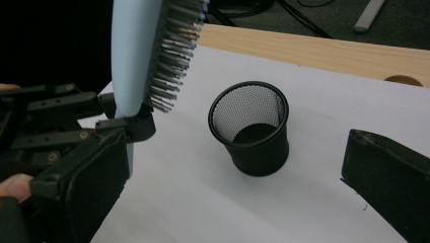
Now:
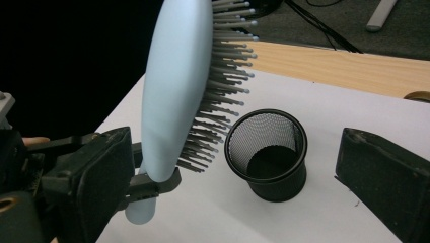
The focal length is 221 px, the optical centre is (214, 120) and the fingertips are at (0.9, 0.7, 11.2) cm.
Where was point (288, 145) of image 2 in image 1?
[272, 121]
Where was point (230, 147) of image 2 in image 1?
[214, 117]
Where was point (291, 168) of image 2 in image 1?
[272, 134]
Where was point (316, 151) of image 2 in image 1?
[299, 129]
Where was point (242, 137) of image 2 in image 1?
[228, 109]
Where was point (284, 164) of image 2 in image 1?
[265, 132]
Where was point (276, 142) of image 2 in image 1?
[260, 118]
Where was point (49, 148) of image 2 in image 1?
[19, 94]
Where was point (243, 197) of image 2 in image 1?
[225, 171]
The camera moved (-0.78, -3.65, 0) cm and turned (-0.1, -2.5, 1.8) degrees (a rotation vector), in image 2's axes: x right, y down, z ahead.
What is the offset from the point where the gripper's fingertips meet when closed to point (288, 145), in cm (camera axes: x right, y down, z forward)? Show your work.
Match in image 1: (272, 121)
Lens distortion: small
Corrected for the turn = (272, 121) rotated by (0.1, 2.5, -1.8) degrees = (282, 119)
Shift in y = 119 - 145 = -26 px
Pixels from centre = 119 - 120 = -1 px
Depth = (focal length * move down - pixels from centre * move ahead) / shift = (221 * (-3.65) - (-1) * 0) / (-26) = (-806.65 - 0) / (-26) = -806.65 / (-26) = 31.0 cm
Right of the camera = (x - centre x) * depth / focal length = (288 - 214) * 31.0 / 221 = 10.4 cm
Down from the camera = (y - centre y) * depth / focal length = (145 - 120) * 31.0 / 221 = 3.5 cm
From the fingertips = (right, down, depth) - fingertips = (10.4, 3.5, 31.0) - (0.9, 0.7, 11.2) = (9.5, 2.8, 19.8) cm
Between the fingers? no
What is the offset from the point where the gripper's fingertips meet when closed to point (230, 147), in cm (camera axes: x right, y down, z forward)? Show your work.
Match in image 1: (214, 117)
Lens distortion: small
Corrected for the turn = (214, 117) rotated by (0.1, 2.5, -1.8) degrees = (224, 116)
Shift in y = 116 - 147 = -31 px
Pixels from centre = 116 - 120 = -4 px
Depth = (focal length * move down - pixels from centre * move ahead) / shift = (221 * (-3.65) - (-4) * 0) / (-31) = (-806.65 - 0) / (-31) = -806.65 / (-31) = 26.0 cm
Right of the camera = (x - centre x) * depth / focal length = (230 - 214) * 26.0 / 221 = 1.9 cm
Down from the camera = (y - centre y) * depth / focal length = (147 - 120) * 26.0 / 221 = 3.2 cm
From the fingertips = (right, down, depth) - fingertips = (1.9, 3.2, 26.0) - (0.9, 0.7, 11.2) = (1.0, 2.5, 14.8) cm
Between the fingers? no
